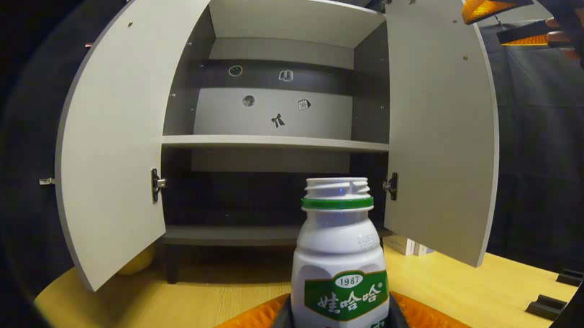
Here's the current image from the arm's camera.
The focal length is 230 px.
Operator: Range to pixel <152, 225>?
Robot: The depth is 32.9 centimetres.
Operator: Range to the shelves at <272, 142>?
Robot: The depth is 40.6 centimetres.
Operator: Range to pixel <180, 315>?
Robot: The depth is 28.2 centimetres.
